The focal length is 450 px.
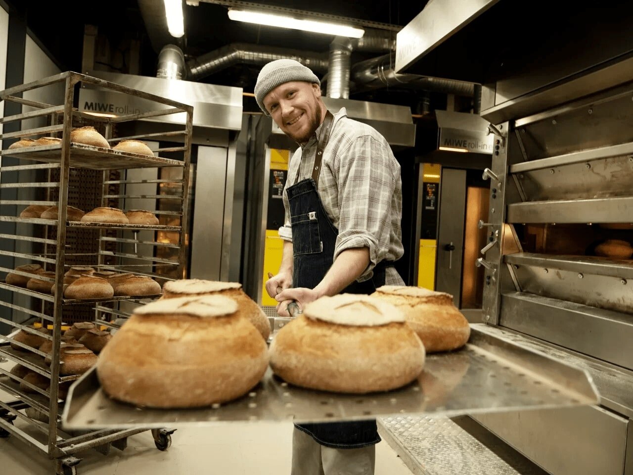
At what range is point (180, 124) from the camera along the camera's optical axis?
4.21 meters

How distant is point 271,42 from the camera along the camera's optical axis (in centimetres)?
625

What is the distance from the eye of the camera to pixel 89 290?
2172mm

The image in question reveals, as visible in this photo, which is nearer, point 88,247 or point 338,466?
point 338,466

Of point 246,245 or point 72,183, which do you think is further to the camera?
point 246,245

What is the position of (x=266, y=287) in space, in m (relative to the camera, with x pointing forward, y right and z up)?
(1.51, -0.17, -0.17)

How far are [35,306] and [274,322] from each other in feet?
13.7

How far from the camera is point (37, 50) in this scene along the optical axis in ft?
13.8

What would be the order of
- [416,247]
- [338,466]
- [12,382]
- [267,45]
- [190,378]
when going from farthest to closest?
[267,45] > [416,247] > [12,382] > [338,466] > [190,378]

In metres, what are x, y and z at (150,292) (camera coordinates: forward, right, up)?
(2.38, -0.88, -0.29)

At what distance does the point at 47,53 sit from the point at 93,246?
2.04 m

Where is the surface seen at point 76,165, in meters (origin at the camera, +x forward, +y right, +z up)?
(2.49, -1.32, 0.40)

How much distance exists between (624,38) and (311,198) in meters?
1.21

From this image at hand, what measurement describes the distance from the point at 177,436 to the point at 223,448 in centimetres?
32

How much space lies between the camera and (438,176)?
5.05 metres

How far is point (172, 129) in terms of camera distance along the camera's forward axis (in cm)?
430

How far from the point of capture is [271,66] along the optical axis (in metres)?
1.44

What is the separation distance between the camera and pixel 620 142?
1.76m

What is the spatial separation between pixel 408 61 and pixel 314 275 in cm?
117

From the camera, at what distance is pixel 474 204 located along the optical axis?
208 inches

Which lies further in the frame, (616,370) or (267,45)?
(267,45)

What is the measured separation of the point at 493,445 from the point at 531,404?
1.68m

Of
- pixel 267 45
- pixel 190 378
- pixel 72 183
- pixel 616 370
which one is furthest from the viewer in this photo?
pixel 267 45
